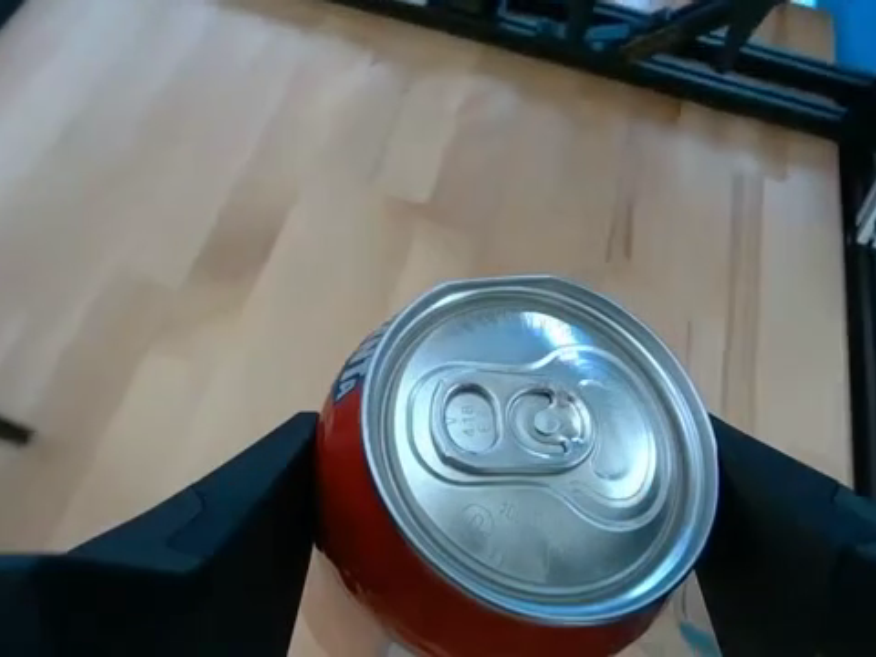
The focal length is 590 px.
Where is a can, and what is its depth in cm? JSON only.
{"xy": [517, 458], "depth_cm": 8.2}
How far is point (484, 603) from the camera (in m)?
0.071
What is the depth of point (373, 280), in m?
0.418
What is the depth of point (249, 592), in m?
0.070
